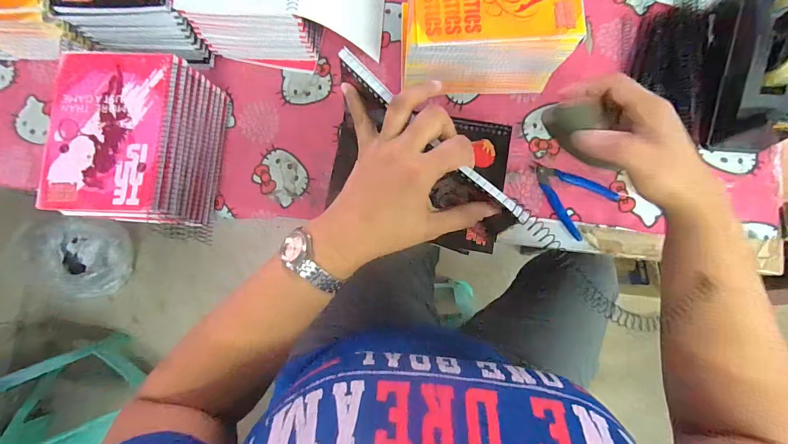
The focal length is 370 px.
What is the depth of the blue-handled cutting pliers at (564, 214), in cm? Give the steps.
Edges: (536, 166), (620, 199)
True size across the view ≈ 12.7 cm
Size in the image = √((620 - 536)² + (199 - 166)²) = 90 px
Depth = focal length × true size / size in the image = 370 × 12.7 / 90 = 52.2 cm
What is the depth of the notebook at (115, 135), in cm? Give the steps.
Edges: (120, 53), (94, 214)
True size across the view ≈ 19.9 cm
Size in the image = √((120 - 94)² + (214 - 53)²) = 163 px
Depth = focal length × true size / size in the image = 370 × 19.9 / 163 = 45.2 cm
